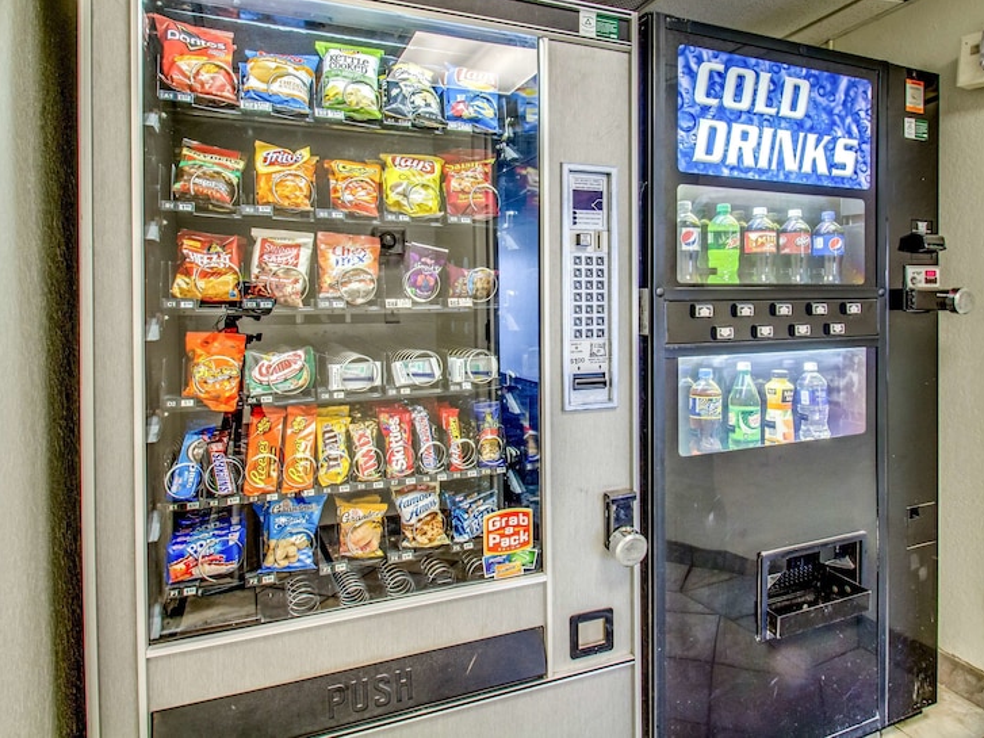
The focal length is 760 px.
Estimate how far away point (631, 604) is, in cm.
152.4
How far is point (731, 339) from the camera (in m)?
1.58
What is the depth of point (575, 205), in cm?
148.5
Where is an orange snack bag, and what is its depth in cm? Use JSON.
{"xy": [263, 451], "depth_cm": 136.0}
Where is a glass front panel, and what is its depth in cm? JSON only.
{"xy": [333, 306], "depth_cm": 133.5}
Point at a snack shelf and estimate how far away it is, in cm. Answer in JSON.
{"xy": [306, 122], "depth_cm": 140.4}
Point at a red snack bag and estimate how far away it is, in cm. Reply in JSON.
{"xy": [196, 61], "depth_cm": 128.9}
